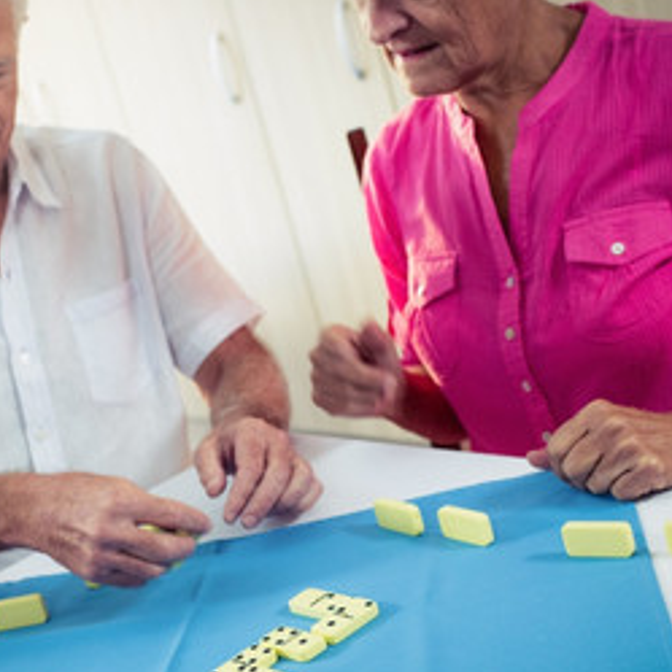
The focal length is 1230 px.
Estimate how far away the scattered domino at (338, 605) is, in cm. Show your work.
Opposite edges: (287, 604), (378, 604)
Actual span ≈ 9.3 cm
Apparent span = 378 − 287 = 91 px
Distance = focal length × actual span ÷ apparent span = 1230 × 9.3 ÷ 91 = 125.7 cm
